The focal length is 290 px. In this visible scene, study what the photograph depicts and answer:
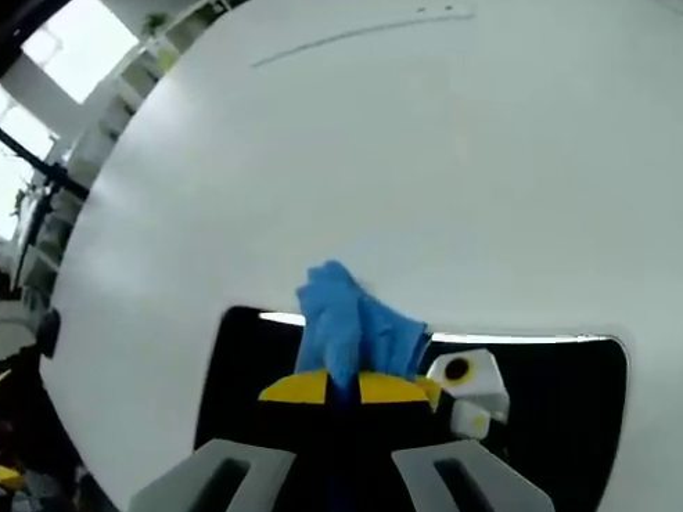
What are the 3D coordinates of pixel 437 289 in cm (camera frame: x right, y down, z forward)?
(4.7, 1.7, 13.8)

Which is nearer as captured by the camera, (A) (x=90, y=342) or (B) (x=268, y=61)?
(A) (x=90, y=342)

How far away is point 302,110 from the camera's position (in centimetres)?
23.6

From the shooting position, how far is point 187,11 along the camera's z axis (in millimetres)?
2259

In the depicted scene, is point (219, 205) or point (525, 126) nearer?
point (525, 126)

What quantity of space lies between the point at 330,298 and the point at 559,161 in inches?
6.05

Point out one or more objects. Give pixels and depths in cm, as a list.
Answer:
- blue cloth (351, 316): 11.4 cm

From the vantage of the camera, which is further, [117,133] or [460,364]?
[117,133]

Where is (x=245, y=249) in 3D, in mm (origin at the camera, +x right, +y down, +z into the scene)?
(-66, -4, 196)

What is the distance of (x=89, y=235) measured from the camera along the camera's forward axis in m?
0.36

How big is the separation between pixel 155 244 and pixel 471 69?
1.077 ft

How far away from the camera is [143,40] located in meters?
3.01

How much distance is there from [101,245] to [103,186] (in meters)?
0.21

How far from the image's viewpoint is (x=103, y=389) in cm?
20.9

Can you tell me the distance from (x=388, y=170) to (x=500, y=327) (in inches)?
4.43

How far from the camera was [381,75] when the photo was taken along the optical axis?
218 mm

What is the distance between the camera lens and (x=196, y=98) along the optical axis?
0.37 meters

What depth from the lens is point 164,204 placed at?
0.27 m
